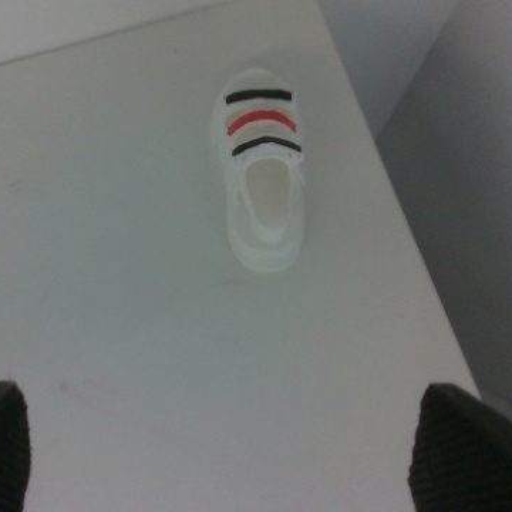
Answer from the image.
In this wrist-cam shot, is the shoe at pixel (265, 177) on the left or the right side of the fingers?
right
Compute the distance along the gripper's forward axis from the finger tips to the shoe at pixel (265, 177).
around 29.7 centimetres
